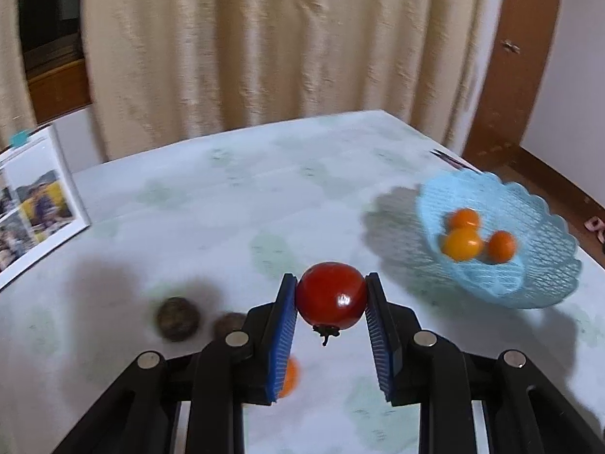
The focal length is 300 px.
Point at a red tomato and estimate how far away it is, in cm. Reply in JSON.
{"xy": [332, 289], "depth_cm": 10.6}
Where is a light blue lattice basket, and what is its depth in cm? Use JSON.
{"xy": [542, 274], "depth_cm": 28.3}
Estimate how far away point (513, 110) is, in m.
1.740
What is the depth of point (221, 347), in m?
0.071
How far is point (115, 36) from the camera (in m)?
0.415
